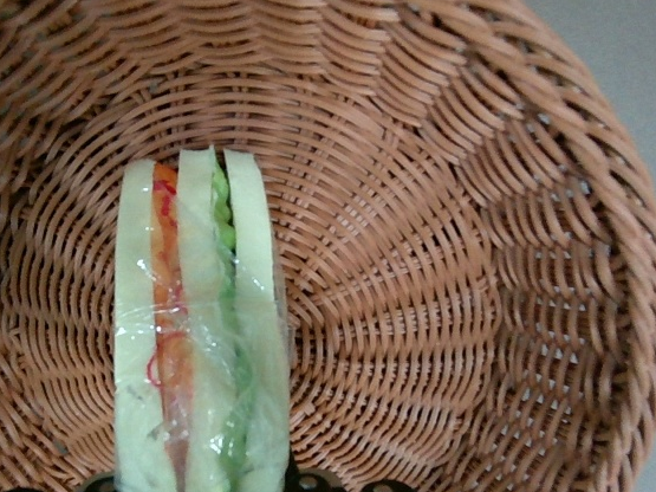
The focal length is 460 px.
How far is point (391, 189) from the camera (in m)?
0.189
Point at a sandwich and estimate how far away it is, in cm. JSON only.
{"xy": [200, 357], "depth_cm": 11.9}
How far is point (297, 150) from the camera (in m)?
0.188
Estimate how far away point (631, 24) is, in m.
0.164
